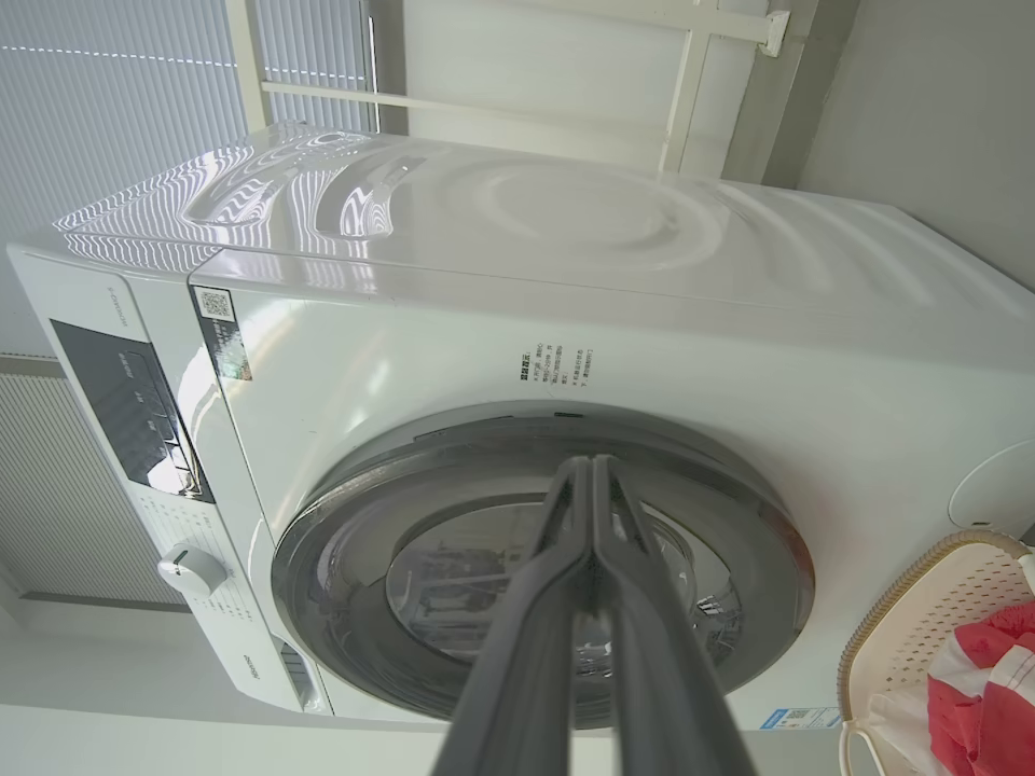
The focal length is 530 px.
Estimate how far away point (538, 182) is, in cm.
62.7
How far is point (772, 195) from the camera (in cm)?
73.3
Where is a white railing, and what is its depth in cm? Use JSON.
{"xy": [764, 33], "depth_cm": 106.4}
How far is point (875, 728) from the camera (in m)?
0.551
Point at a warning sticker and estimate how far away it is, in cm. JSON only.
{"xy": [554, 364], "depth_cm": 37.5}
